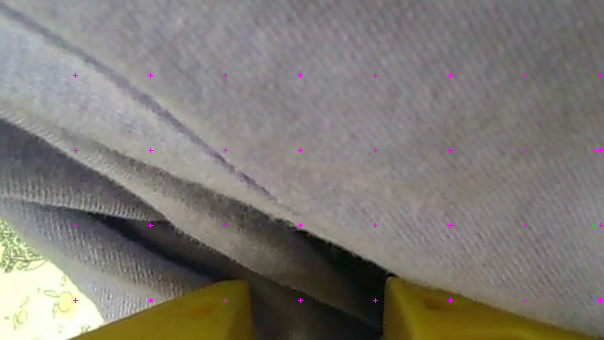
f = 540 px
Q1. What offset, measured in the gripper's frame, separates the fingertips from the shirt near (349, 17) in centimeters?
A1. right by 0.3, up by 5.6, back by 1.6

